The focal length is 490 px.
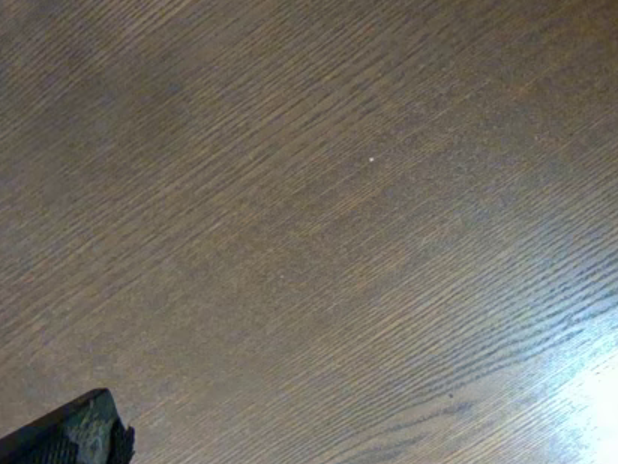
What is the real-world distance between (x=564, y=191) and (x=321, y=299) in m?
0.148

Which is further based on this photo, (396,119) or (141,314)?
(141,314)

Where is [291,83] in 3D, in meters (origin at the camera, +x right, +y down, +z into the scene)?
(-0.009, -0.081, 0.267)

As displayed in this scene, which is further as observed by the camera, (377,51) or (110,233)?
(110,233)

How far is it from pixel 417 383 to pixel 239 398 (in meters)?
0.103

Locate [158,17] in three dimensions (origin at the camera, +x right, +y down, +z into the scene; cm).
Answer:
(-8.1, -11.6, 27.1)

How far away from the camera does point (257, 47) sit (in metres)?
0.268

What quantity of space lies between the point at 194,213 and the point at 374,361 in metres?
0.131

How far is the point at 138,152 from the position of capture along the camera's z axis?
0.910 feet

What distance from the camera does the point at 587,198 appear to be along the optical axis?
0.844 ft

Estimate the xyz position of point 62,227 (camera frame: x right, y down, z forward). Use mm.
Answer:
(-137, -2, 284)

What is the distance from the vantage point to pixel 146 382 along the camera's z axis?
0.287 meters

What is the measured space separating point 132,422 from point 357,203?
0.181 m

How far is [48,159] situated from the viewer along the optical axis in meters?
0.282

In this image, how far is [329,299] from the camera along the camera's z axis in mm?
274

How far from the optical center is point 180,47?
10.68 inches

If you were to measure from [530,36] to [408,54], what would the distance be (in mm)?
67

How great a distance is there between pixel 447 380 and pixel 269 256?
0.124 metres

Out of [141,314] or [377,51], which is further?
[141,314]

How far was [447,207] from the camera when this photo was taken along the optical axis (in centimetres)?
26.4

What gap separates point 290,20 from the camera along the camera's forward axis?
0.870ft
